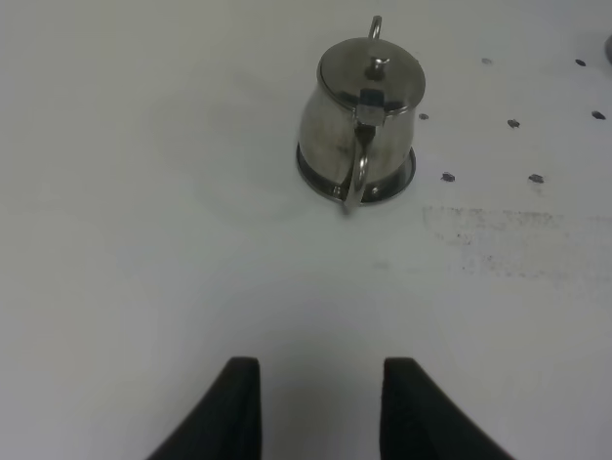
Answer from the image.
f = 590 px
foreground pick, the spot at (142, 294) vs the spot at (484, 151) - the spot at (142, 294)
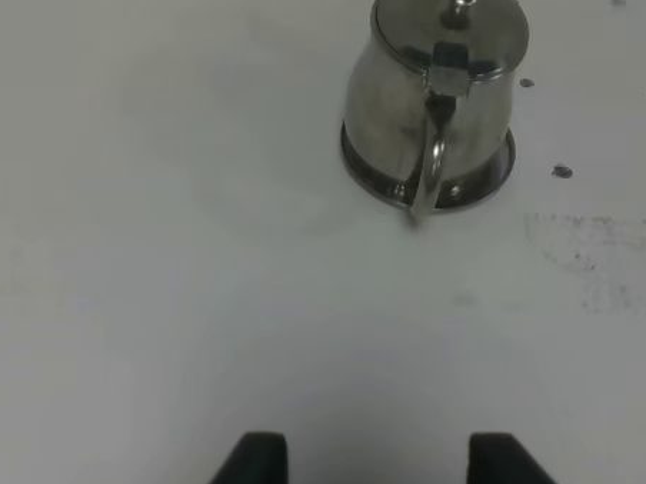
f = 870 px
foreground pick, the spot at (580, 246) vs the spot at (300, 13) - the spot at (580, 246)
